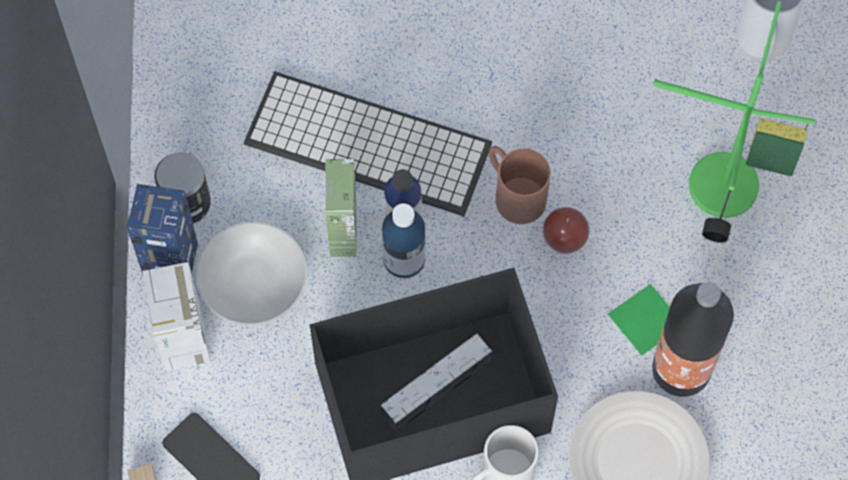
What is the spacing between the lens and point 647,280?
10.071 ft

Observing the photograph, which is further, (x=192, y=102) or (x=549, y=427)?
(x=192, y=102)

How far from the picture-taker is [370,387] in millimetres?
3001

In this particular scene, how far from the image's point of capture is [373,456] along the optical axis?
2821mm

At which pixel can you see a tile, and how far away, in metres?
[641, 318], 3.044 metres

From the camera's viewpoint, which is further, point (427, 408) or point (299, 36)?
point (299, 36)

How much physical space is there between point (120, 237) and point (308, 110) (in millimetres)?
865

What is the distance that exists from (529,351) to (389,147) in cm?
41.6

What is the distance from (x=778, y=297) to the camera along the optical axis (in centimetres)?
306.0

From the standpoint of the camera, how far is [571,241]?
9.959ft

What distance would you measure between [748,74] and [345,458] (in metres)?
0.895

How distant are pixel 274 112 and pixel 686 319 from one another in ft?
2.504

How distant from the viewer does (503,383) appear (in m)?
3.004

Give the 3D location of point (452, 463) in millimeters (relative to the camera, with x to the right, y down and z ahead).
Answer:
(41, 322, 2961)

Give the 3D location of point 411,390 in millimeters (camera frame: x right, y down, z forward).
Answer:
(-18, 216, 2951)

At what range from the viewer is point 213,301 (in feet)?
9.947

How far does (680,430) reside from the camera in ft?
9.737
